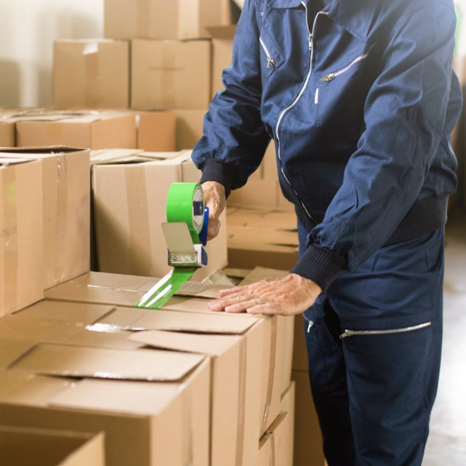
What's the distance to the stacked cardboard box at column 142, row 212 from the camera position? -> It's roughly 7 feet from the lens.
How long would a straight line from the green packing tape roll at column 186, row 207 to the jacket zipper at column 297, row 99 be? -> Looks like 1 foot.
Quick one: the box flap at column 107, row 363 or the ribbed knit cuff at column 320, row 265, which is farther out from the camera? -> I think the ribbed knit cuff.
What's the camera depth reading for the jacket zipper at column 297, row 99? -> It's roughly 6 feet from the lens.
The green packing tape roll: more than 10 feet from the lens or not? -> No.
